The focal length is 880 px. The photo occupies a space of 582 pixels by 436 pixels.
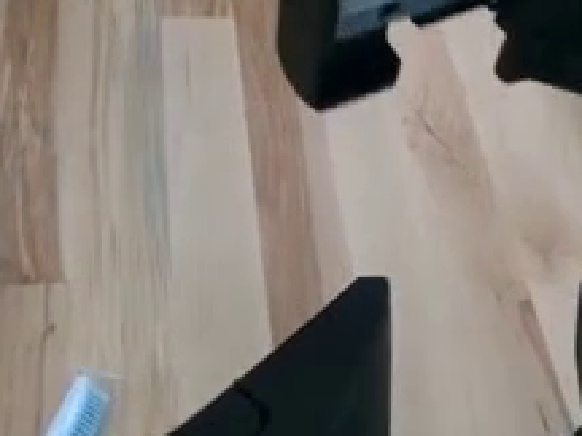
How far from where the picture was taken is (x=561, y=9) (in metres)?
0.210

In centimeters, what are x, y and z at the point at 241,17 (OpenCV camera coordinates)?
(-2.9, -12.4, 53.9)

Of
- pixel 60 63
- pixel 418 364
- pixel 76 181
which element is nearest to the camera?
pixel 418 364

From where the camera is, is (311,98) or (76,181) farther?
(76,181)

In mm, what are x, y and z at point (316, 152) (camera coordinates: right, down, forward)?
(15, -36, 480)

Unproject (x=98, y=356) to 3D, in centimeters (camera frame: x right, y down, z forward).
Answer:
(-8.2, 6.0, 40.0)

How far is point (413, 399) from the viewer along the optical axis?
398 millimetres

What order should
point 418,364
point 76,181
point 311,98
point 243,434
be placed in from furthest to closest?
point 76,181 → point 418,364 → point 311,98 → point 243,434

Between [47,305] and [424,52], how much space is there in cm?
26.8

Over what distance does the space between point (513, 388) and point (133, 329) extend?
6.93 inches

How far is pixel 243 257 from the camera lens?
17.16 inches

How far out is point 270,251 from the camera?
1.441ft

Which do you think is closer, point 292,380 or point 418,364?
point 292,380

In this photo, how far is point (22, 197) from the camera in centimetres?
44.6

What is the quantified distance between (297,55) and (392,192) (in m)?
0.268

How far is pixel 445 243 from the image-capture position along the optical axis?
17.75 inches

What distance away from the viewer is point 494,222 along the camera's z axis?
462 millimetres

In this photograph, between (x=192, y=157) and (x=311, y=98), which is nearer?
(x=311, y=98)

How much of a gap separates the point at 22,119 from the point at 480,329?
26.0cm

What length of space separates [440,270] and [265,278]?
88 millimetres

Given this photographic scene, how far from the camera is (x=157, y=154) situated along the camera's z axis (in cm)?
46.9

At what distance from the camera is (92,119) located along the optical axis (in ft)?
1.572

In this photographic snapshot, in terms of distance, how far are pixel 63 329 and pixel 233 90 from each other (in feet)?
0.555
